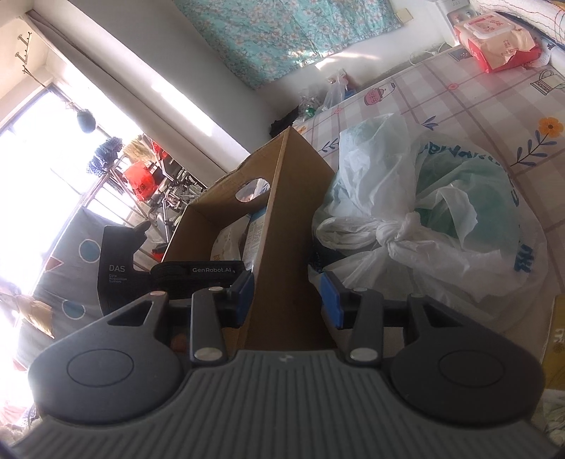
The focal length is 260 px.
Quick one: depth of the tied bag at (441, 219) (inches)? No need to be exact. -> 6
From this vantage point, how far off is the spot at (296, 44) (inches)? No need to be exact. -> 61
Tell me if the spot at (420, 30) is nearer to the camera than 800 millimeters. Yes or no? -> no
